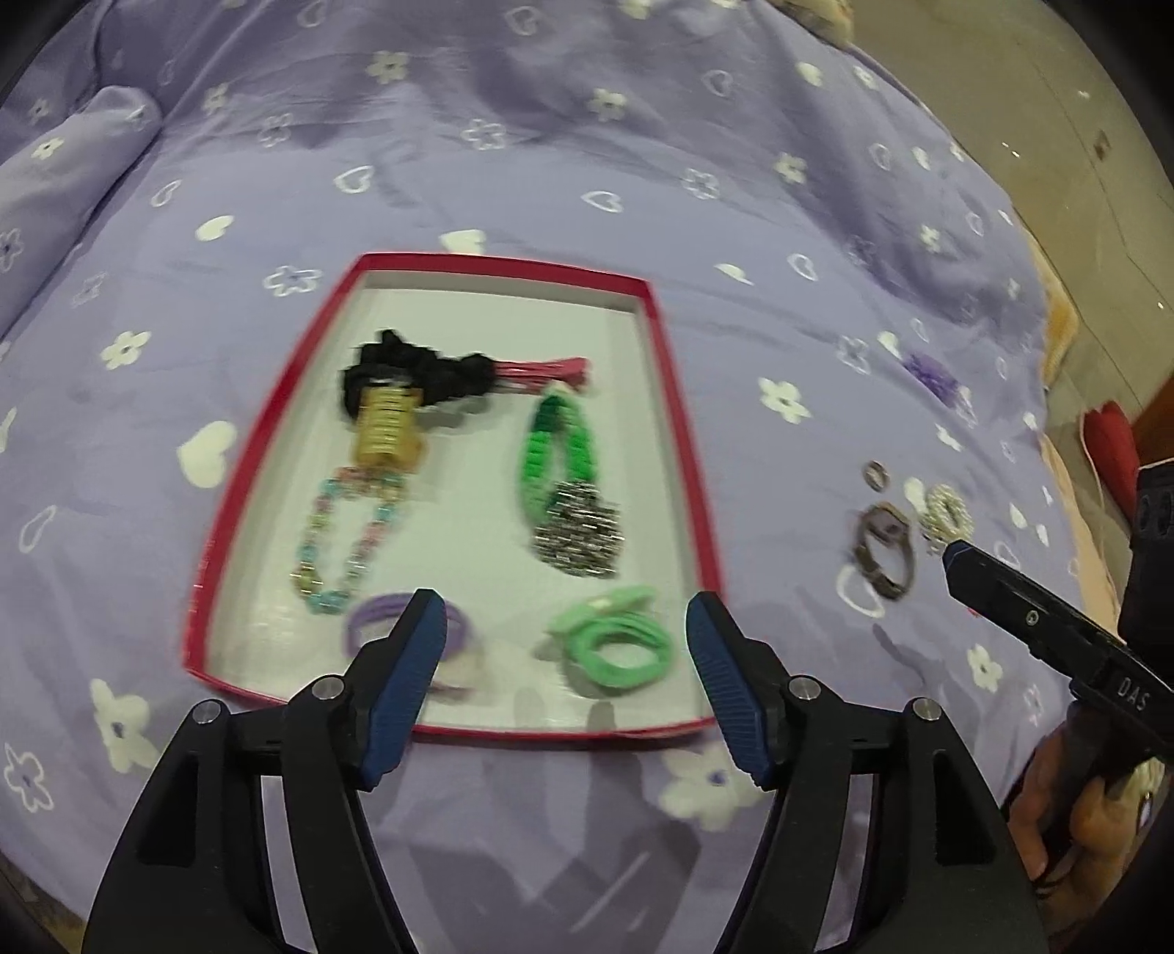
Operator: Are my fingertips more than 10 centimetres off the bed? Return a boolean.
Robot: false
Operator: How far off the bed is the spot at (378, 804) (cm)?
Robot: Relative to the bed, the height of the spot at (378, 804) is 3.3 centimetres.
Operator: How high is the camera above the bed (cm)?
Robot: The camera is 19.0 centimetres above the bed.
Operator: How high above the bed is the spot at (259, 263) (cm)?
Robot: Measured up from the bed, the spot at (259, 263) is at 0.0 centimetres.
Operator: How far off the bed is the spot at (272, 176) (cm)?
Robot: Measured up from the bed, the spot at (272, 176) is at 1.8 centimetres.
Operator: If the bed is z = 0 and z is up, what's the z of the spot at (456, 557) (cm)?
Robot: The spot at (456, 557) is 0.0 centimetres above the bed.
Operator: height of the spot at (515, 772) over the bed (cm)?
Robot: The spot at (515, 772) is 2.9 centimetres above the bed.
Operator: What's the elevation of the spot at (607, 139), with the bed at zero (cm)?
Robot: Measured up from the bed, the spot at (607, 139) is at 4.9 centimetres.
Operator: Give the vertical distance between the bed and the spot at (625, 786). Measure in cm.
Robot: Relative to the bed, the height of the spot at (625, 786) is 3.4 centimetres.
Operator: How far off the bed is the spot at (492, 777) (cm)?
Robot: The spot at (492, 777) is 3.0 centimetres above the bed.
